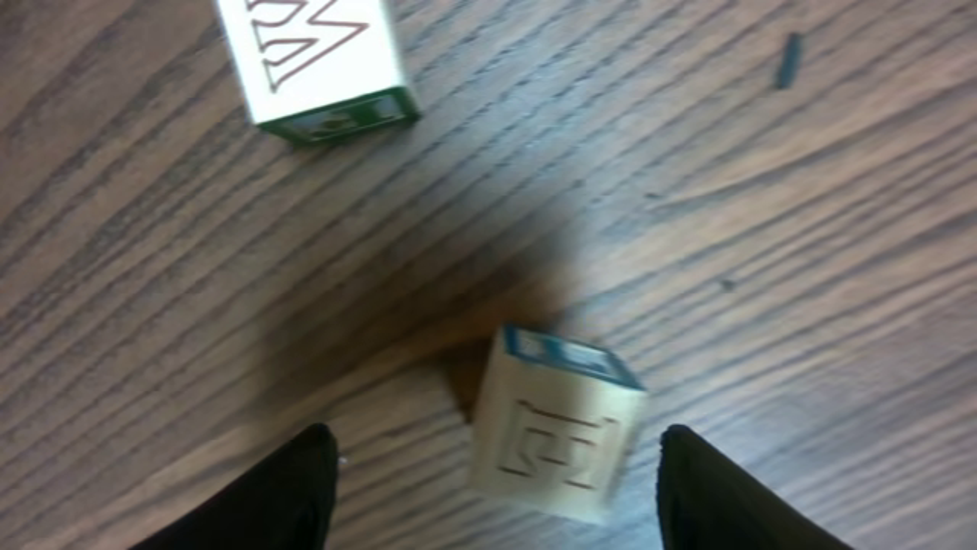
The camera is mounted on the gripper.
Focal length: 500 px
Measured at the fingertips, my distance to the block seen at (313,46) is 81 mm.
